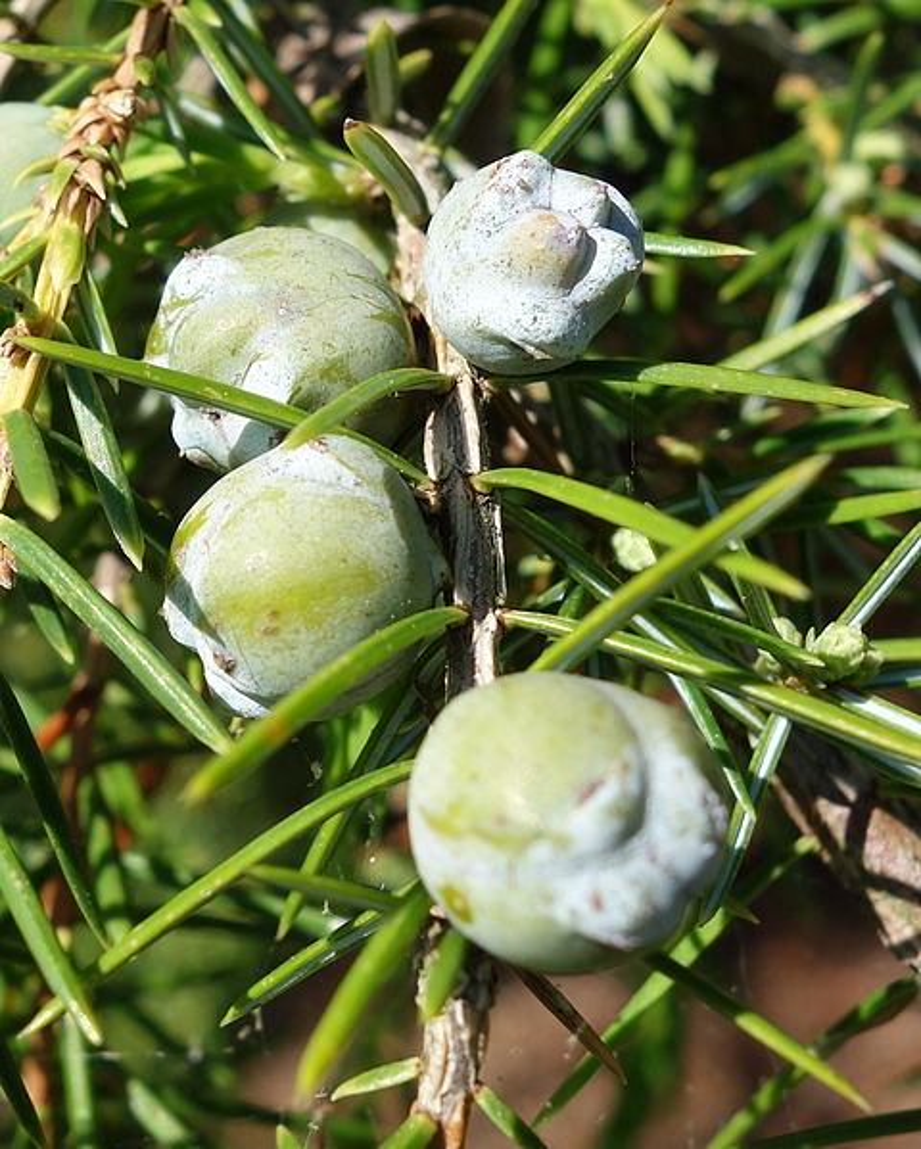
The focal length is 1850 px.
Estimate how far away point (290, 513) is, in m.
0.079
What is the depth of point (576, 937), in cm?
7.0
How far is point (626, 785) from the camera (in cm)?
7.0
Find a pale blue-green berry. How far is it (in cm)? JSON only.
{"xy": [566, 818], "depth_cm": 6.9}
